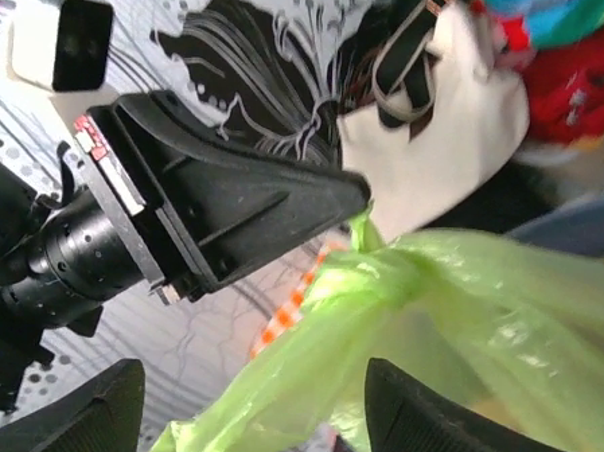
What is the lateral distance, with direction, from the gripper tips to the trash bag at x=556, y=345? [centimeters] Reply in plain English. The sideways correction needed to align the end effector with the trash bag is 11.1 cm right.
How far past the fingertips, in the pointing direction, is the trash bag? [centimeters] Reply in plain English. Only counting the approach direction, the trash bag is forward of the fingertip plane by 2.8 cm.
